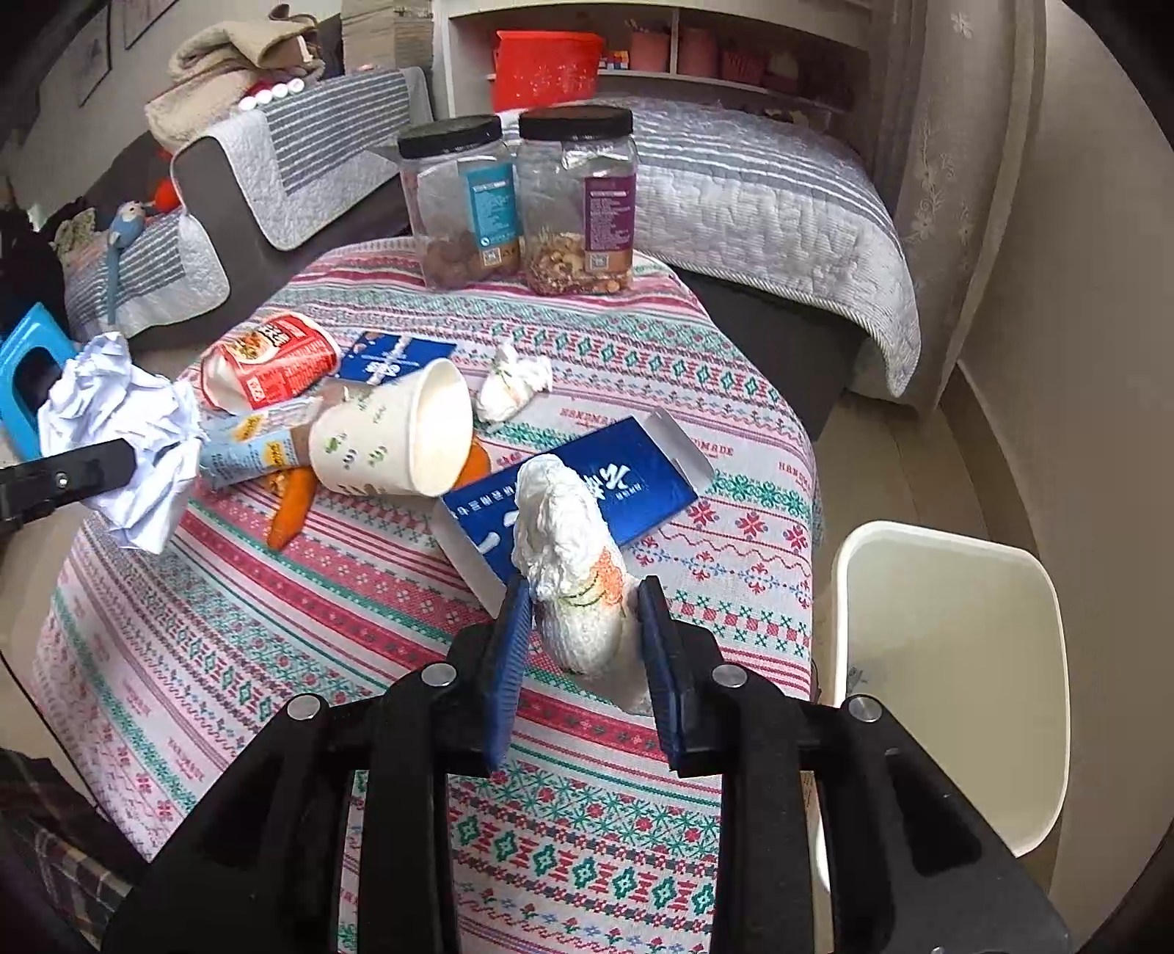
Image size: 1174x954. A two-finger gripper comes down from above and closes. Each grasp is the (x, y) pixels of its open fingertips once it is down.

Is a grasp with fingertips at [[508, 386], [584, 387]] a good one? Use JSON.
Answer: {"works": false, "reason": "finger_hits_object"}

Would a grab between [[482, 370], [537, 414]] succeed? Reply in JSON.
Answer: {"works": true}

